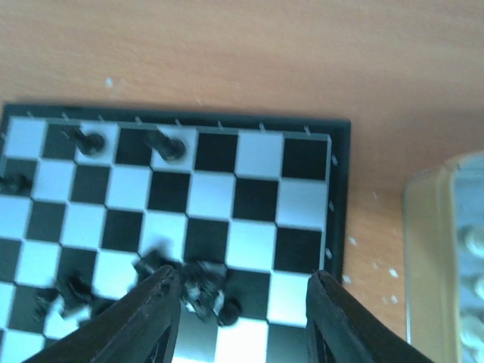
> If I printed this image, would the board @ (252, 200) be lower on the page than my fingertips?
No.
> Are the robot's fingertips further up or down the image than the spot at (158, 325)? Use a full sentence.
In the image, the robot's fingertips appear further up.
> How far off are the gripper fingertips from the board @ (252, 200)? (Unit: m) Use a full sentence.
The board lies roughly 0.112 m from the fingertips.
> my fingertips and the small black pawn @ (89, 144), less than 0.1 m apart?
no
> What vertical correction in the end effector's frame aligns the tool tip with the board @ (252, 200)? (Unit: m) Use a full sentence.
Move 0.035 m down.
